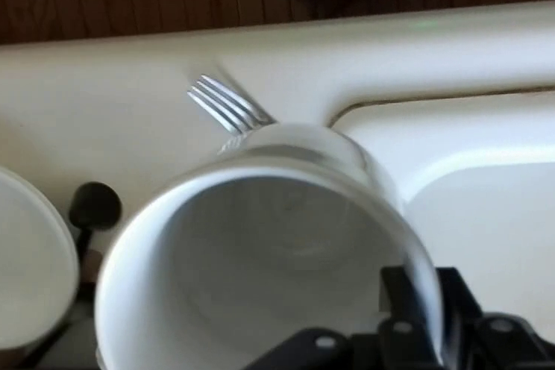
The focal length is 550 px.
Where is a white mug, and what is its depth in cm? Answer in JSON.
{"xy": [244, 261], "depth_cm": 25.3}
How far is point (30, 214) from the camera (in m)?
0.369
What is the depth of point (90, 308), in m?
0.415
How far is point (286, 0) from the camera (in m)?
1.173
